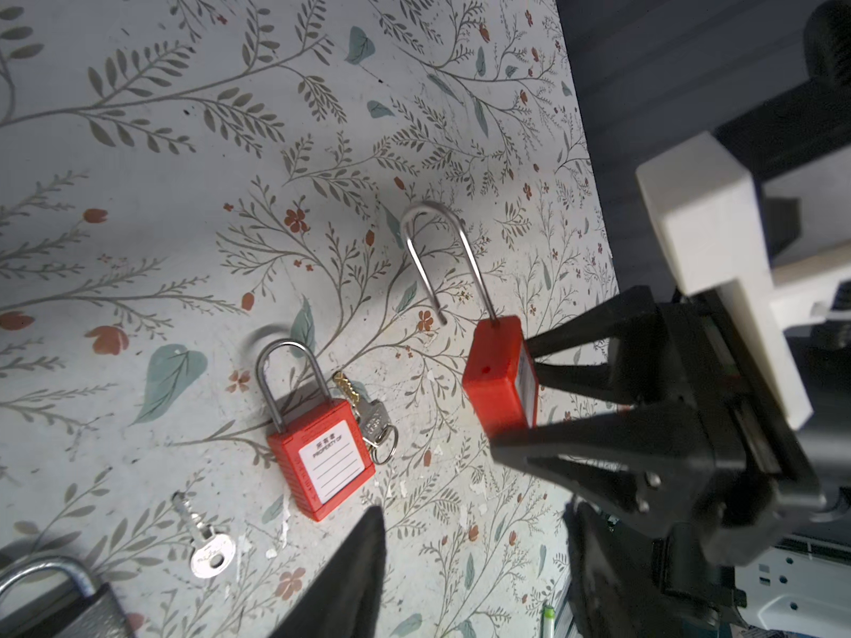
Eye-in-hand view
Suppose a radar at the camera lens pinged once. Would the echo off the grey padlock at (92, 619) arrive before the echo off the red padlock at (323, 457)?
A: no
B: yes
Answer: B
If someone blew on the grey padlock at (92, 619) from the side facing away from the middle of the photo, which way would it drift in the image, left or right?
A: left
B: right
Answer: B
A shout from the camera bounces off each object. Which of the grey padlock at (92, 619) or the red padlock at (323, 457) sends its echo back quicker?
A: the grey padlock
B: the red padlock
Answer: A
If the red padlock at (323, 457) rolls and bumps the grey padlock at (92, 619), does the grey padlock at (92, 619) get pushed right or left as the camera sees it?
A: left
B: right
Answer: A
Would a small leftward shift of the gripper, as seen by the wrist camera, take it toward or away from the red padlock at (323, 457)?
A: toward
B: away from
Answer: A
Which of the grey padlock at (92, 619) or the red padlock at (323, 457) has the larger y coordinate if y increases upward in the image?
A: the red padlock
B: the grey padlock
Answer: A
